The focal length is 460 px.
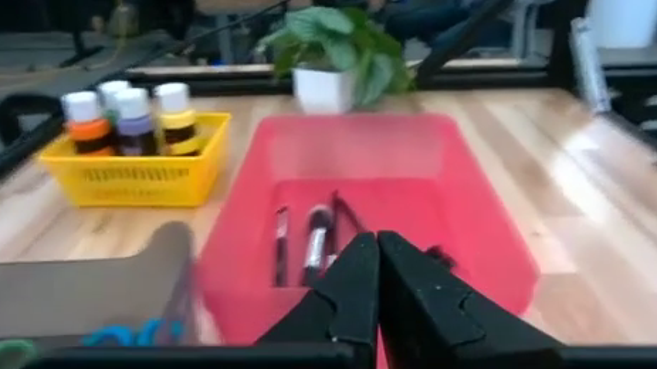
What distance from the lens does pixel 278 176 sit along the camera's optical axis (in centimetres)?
48.2

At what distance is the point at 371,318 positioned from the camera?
0.213 ft

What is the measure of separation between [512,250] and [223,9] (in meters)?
1.940

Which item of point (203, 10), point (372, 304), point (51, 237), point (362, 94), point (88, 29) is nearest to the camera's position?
point (372, 304)

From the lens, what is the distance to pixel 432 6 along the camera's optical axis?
6.695 ft

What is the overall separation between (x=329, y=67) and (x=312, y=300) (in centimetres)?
55.2

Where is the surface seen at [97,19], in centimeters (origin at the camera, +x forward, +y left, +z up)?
(469.7, 237.2, 169.8)

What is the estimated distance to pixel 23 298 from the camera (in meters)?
0.295

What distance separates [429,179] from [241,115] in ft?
1.014

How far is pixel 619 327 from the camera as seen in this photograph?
0.295 metres

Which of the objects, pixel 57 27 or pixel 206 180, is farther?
pixel 57 27

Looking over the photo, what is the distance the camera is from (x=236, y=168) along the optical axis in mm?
514

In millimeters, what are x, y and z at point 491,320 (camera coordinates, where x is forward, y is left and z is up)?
(64, -23, -19)

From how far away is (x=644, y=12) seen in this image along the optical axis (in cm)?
408.2

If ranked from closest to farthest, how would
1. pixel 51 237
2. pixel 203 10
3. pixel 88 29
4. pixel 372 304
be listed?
pixel 372 304 < pixel 51 237 < pixel 203 10 < pixel 88 29

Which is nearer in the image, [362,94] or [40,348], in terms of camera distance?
[40,348]

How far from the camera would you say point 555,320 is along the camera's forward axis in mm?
303

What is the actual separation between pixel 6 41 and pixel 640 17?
6.528 metres

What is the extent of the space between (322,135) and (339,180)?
0.168 ft

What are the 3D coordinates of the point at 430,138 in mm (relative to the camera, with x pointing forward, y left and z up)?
(459, -103, 47)

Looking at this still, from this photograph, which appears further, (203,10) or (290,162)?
(203,10)

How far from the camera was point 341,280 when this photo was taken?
7.8 centimetres

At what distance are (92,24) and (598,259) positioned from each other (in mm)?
5381
